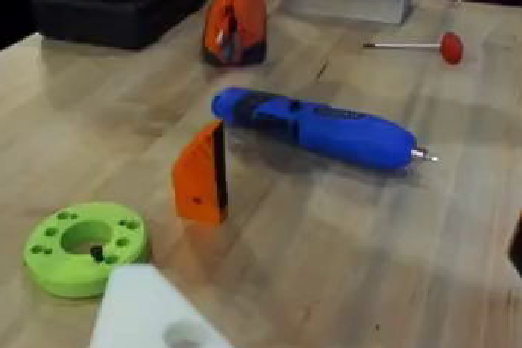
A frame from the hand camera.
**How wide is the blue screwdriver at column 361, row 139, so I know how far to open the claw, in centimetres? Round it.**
4 cm

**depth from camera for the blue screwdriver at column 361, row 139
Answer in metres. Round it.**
0.48 m

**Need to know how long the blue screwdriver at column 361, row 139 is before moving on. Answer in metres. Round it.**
0.22 m

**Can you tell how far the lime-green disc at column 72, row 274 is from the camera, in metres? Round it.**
0.38 m

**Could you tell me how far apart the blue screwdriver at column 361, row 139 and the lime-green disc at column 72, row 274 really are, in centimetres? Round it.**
26 cm

